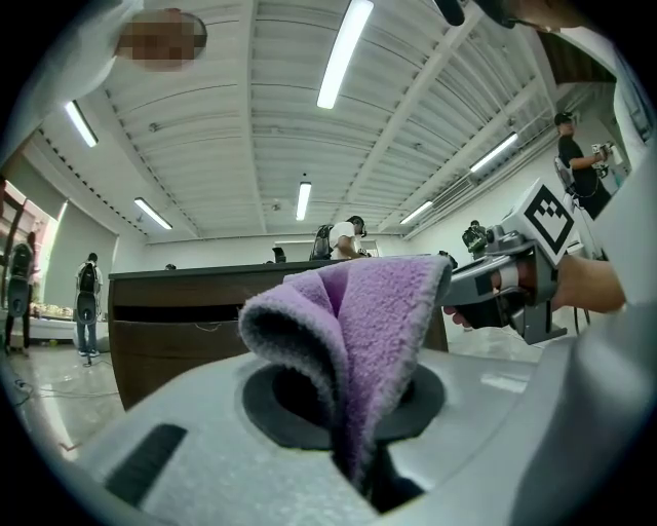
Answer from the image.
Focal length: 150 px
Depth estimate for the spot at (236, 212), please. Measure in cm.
Maybe 320.9 centimeters.
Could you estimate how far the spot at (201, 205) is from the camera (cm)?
Somewhere near 266.8 centimeters.
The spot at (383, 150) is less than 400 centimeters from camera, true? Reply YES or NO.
YES
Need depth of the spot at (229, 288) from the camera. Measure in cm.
Somewhere near 23.3 centimeters.
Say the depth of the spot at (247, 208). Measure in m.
About 3.168 meters.
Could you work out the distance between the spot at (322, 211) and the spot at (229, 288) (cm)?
Somewhere around 388.0 centimeters.
